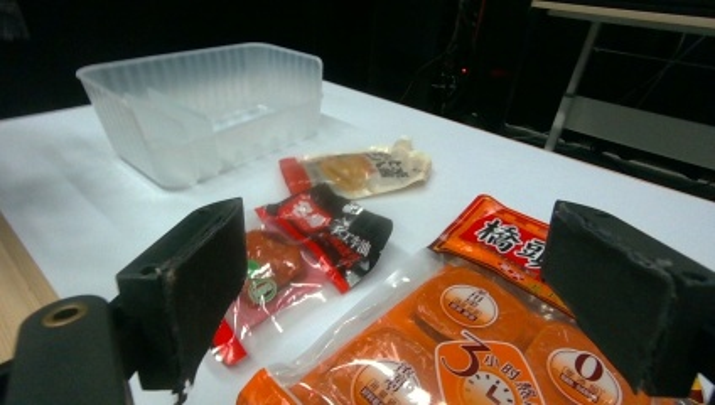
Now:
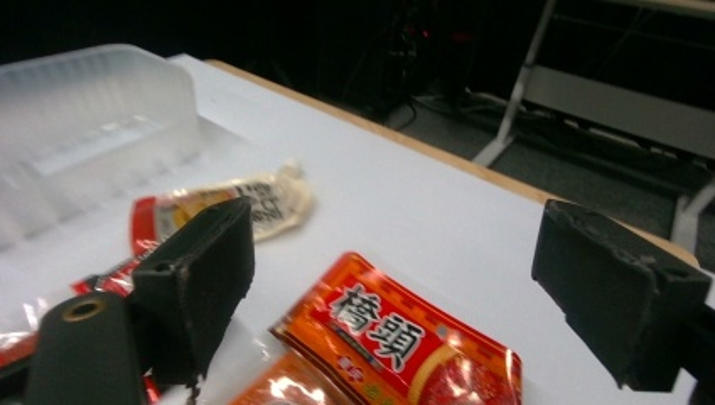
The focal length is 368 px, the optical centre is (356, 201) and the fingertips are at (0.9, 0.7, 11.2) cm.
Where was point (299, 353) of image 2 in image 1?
[465, 260]
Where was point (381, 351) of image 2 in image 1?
[530, 264]
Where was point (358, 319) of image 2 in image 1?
[503, 243]
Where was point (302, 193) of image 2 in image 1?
[422, 158]
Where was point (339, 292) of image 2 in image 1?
[481, 224]
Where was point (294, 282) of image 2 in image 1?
[431, 221]
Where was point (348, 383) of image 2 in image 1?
[514, 280]
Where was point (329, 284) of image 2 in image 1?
[470, 218]
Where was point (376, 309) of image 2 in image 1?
[517, 236]
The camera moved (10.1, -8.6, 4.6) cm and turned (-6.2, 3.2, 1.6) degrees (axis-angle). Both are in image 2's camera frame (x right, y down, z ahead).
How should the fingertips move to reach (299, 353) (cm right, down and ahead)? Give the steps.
Same point in image 1: (465, 260)
Lens distortion: small
Corrected for the turn = (465, 260) rotated by (6.2, -3.2, -1.6) degrees = (443, 216)
Shift in x = 443 − 299 = 144 px
Pixels from centre = 443 − 356 = 87 px
Depth = (focal length × move right − pixels from centre × move ahead) / shift = (368 × 10.1 − 87 × 4.6) / 144 = (3716.8 − 400.2) / 144 = 3316.6 / 144 = 23.0 cm
Right of the camera = (x − centre x) × depth / focal length = (299 − 356) × 23.0 / 368 = -3.6 cm
Down from the camera = (y − centre y) × depth / focal length = (353 − 201) × 23.0 / 368 = 9.5 cm
From the fingertips = (right, down, depth) − fingertips = (-3.6, 9.5, 23.0) − (0.9, 0.7, 11.2) = (-4.5, 8.8, 11.8) cm
Between the fingers? no
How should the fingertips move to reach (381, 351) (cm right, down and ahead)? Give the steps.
Same point in image 1: (530, 264)
Lens distortion: small
Corrected for the turn = (530, 264) rotated by (6.2, -3.2, -1.6) degrees = (505, 218)
Shift in y = 218 − 351 = -133 px
Pixels from centre = 218 − 201 = 17 px
Depth = (focal length × move down − pixels from centre × move ahead) / shift = (368 × (-8.6) − 17 × 4.6) / (-133) = (-3164.8 − 78.2) / (-133) = -3243 / (-133) = 24.4 cm
Right of the camera = (x − centre x) × depth / focal length = (381 − 356) × 24.4 / 368 = 1.7 cm
Down from the camera = (y − centre y) × depth / focal length = (351 − 201) × 24.4 / 368 = 9.9 cm
From the fingertips = (right, down, depth) − fingertips = (1.7, 9.9, 24.4) − (0.9, 0.7, 11.2) = (0.8, 9.2, 13.2) cm
Between the fingers? no
